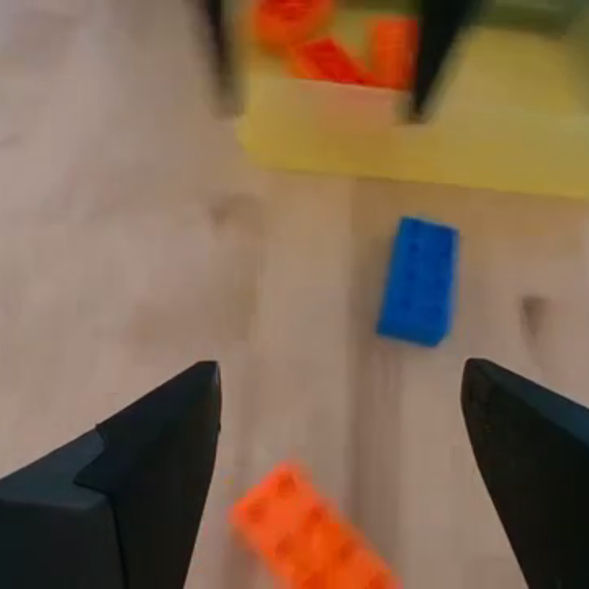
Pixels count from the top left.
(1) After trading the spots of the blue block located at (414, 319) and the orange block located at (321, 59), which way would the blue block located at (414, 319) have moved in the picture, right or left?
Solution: left
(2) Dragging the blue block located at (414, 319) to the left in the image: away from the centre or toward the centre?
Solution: toward the centre
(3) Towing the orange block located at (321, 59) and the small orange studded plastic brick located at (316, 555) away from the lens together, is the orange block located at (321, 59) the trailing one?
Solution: no
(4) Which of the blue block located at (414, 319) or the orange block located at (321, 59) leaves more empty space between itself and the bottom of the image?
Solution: the orange block
